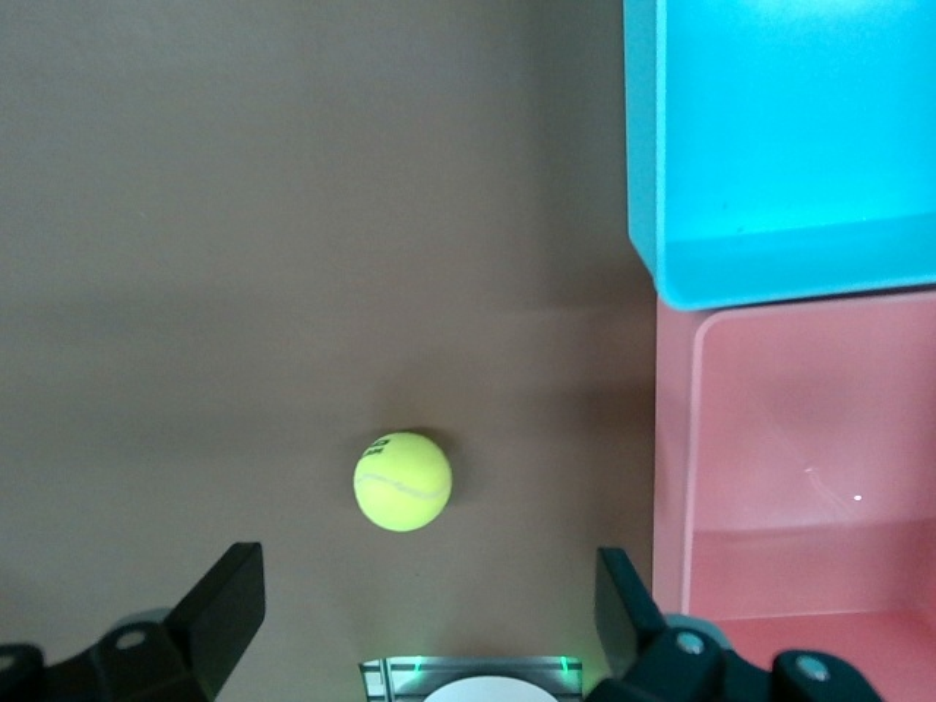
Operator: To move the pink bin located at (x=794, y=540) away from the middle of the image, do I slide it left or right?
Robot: right
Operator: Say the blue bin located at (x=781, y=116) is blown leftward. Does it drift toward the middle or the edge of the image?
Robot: the middle
